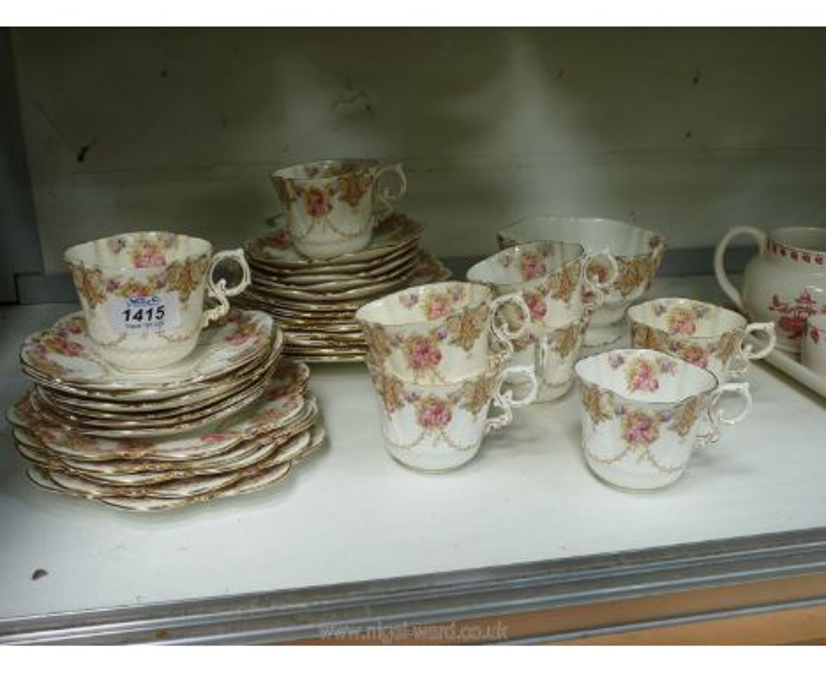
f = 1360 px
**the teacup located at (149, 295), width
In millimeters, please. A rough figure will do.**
About 92 mm across.

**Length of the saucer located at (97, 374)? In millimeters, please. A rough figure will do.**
It's about 137 mm long.

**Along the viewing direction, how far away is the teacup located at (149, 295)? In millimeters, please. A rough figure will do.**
Around 734 mm.

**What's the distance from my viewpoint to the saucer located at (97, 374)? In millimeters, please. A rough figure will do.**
It's about 733 mm away.

